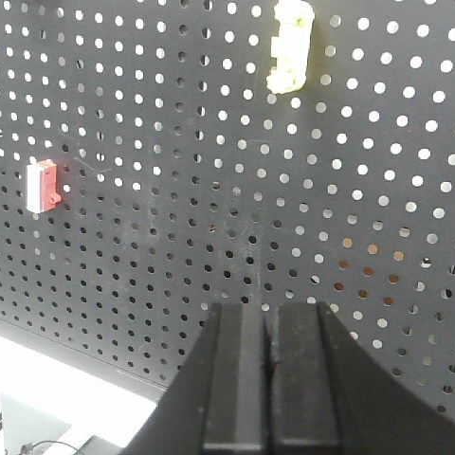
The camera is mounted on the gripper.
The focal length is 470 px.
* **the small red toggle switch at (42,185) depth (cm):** 36.2
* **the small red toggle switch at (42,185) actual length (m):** 0.040
